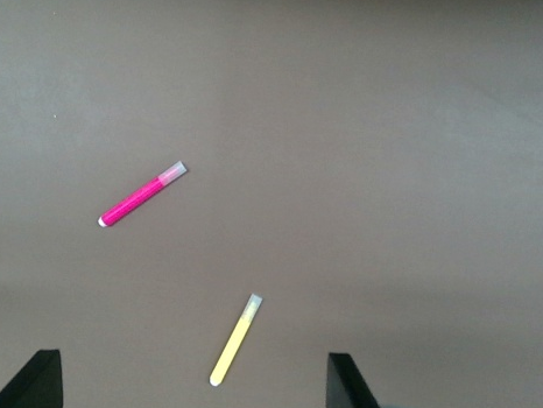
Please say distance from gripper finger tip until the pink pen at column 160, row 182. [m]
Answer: 0.439 m.
